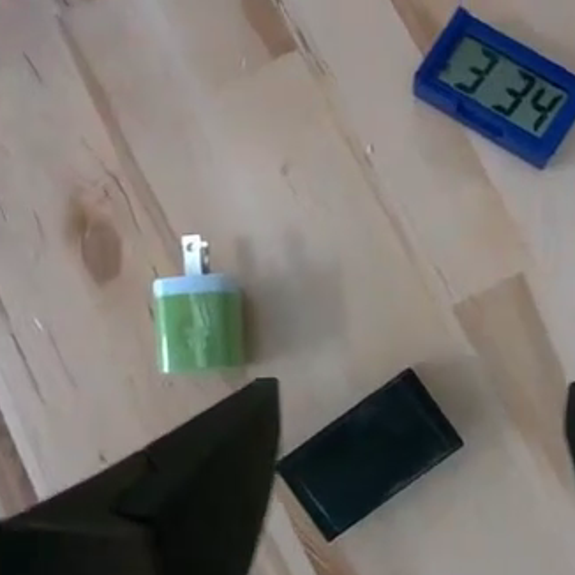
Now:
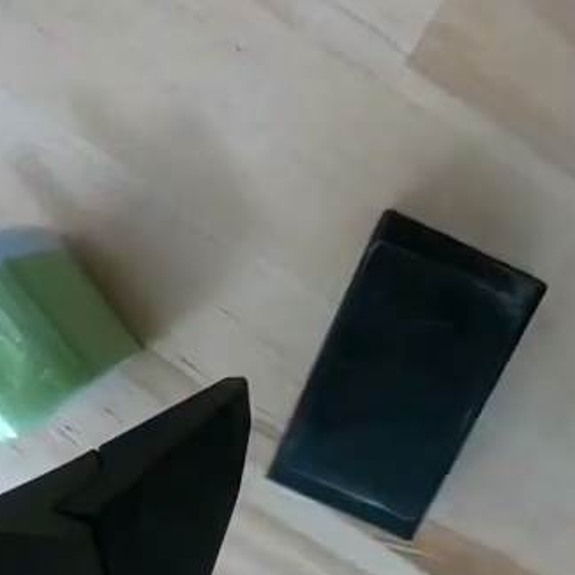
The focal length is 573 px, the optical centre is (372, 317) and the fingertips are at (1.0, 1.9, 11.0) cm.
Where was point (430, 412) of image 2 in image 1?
[377, 476]
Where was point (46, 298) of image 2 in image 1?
[228, 319]
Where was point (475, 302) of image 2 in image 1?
[427, 433]
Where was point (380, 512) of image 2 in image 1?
[323, 518]
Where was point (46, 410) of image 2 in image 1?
[196, 368]
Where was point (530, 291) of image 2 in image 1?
[454, 443]
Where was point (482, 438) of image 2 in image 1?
[389, 511]
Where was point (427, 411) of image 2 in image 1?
[376, 475]
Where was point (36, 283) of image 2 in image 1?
[229, 309]
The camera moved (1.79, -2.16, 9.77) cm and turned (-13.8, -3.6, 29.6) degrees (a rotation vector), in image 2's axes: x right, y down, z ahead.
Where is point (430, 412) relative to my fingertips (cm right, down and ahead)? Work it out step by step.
Same point in image 1: (377, 476)
Lens distortion: small
With the camera's turn undone = (377, 476) rotated by (13.8, 3.6, -29.6) degrees = (452, 309)
Parallax in y = 309 - 412 = -103 px
Pixels from centre = 309 - 317 = -8 px
Depth = (focal length · move down - pixels from centre · move ahead) / parallax = (573 · (-2.16) - (-8) · 9.77) / (-103) = (-1237.68 - (-78.16)) / (-103) = -1159.52 / (-103) = 11.3 cm
Right of the camera = (x - centre x) · depth / focal length = (430 - 372) · 11.3 / 573 = 1.1 cm
Down from the camera = (y - centre y) · depth / focal length = (412 - 317) · 11.3 / 573 = 1.9 cm
Offset = (right, down, depth) - fingertips = (1.1, 1.9, 11.3) - (1.0, 1.9, 11.0) = (0.1, 0.0, 0.3) cm
Is that point where the fingertips would close? yes
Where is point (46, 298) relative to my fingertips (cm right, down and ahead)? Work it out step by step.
Same point in image 1: (228, 319)
Lens distortion: small
With the camera's turn undone = (228, 319) rotated by (13.8, 3.6, -29.6) degrees = (247, 248)
Parallax in x = 247 - 46 = 201 px
Pixels from centre = 247 - 372 = -125 px
Depth = (focal length · move right - pixels from centre · move ahead) / parallax = (573 · 1.79 - (-125) · 9.77) / 201 = (1025.67 - (-1221.25)) / 201 = 2246.92 / 201 = 11.2 cm
Right of the camera = (x - centre x) · depth / focal length = (46 - 372) · 11.2 / 573 = -6.4 cm
Down from the camera = (y - centre y) · depth / focal length = (298 - 317) · 11.2 / 573 = -0.4 cm
Offset = (right, down, depth) - fingertips = (-6.4, -0.4, 11.2) - (1.0, 1.9, 11.0) = (-7.4, -2.3, 0.2) cm
Is that point where the fingertips would close? no
